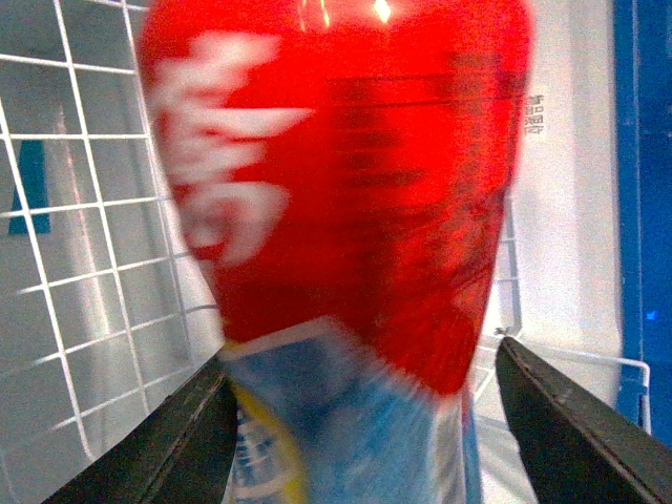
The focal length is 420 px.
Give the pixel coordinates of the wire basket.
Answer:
(84,264)

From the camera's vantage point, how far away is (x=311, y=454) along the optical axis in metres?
0.075

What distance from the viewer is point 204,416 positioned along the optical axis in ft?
0.244

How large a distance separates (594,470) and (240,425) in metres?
0.062

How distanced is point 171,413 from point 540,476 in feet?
0.235

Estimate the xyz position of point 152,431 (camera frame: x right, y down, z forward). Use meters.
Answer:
(-0.031, 0.029, 0.070)

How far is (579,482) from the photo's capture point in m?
0.071

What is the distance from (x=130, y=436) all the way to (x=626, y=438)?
81 mm

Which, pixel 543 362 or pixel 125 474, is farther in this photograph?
pixel 543 362

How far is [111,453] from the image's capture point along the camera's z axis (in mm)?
66

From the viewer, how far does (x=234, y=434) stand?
8.0cm

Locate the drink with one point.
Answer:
[347,189]

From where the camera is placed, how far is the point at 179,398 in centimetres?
7.6

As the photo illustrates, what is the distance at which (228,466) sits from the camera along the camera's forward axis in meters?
0.080

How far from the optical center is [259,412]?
0.260ft

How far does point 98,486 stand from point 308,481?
0.113 ft

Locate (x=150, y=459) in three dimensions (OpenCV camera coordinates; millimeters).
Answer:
(-29, 32, 65)
